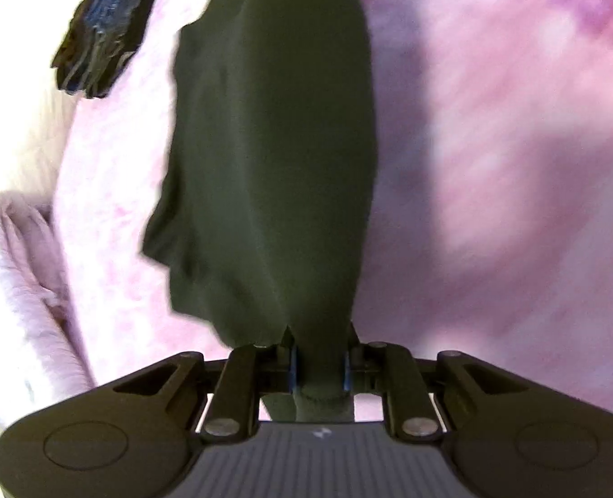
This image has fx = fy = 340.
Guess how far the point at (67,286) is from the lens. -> That's 0.691 meters.
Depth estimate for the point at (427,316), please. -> I'd estimate 0.154 meters.
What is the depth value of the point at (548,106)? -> 0.113 meters or so.
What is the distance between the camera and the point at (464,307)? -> The camera is 0.142 meters from the point at (464,307).
